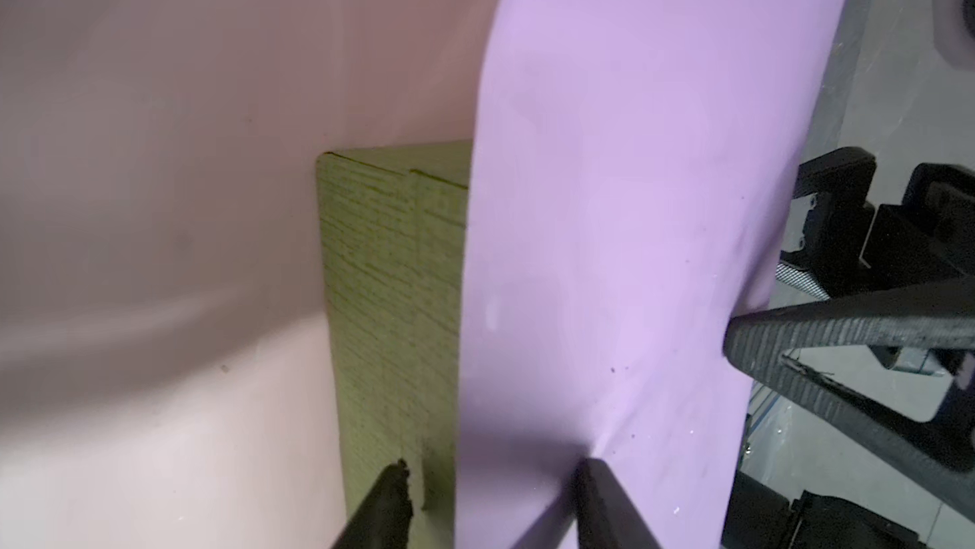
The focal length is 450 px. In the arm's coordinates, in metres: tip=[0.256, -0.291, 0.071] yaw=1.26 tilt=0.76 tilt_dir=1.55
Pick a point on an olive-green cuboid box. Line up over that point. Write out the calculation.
Olive-green cuboid box: at (393, 193)
Where the gripper would land: (487, 497)
Error right in the picture ~ -0.011 m
Error up in the picture ~ 0.061 m
Picture right, in the arm's axes = (cos(yaw), sin(yaw)) = (cos(1.26), sin(1.26)) = (0.306, 0.952)
Picture up, in the arm's axes = (-sin(yaw), cos(yaw)) = (-0.952, 0.306)
Move = error right * picture right + error up * picture up = -0.011 * (0.306, 0.952) + 0.061 * (-0.952, 0.306) = (-0.061, 0.008) m
Target = tip + move = (0.256, -0.291) + (-0.061, 0.008) = (0.195, -0.283) m
Length of the move = sqrt((-0.061)**2 + 0.008**2) = 0.062 m
Lined up before the move (within 0.02 m)? 0.062 >= 0.02, so no
